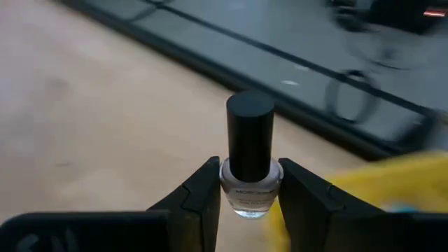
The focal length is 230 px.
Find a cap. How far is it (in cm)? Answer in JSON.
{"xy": [249, 104], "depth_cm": 7.6}
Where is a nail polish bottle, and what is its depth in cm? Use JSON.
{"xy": [250, 171], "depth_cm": 8.3}
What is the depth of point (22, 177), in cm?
23.1
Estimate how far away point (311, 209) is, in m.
0.068
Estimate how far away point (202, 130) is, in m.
0.257
